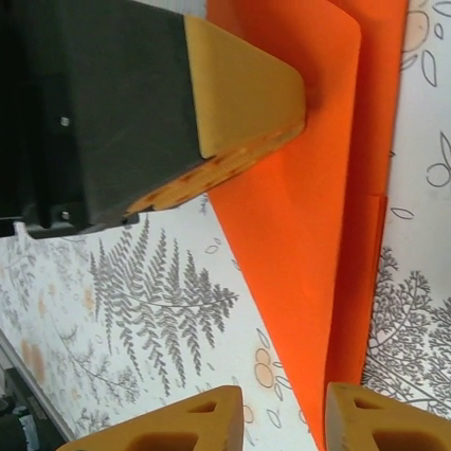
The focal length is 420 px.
camera to the paper @ [302, 212] distance pls
A rough figure will do. Spell it out. Answer: fifteen centimetres
In this wrist-cam shot, should you move up or down to point straight at the paper @ [302, 212]? Answer: up
